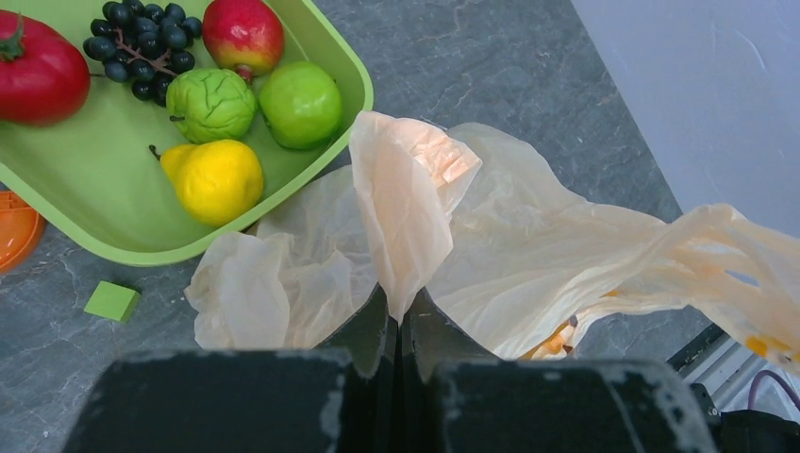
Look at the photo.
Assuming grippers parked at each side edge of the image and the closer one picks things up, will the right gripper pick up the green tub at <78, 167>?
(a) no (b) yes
(a)
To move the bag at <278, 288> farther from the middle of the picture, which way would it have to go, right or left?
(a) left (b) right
(a)
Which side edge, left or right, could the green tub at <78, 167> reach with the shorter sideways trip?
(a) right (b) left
(b)
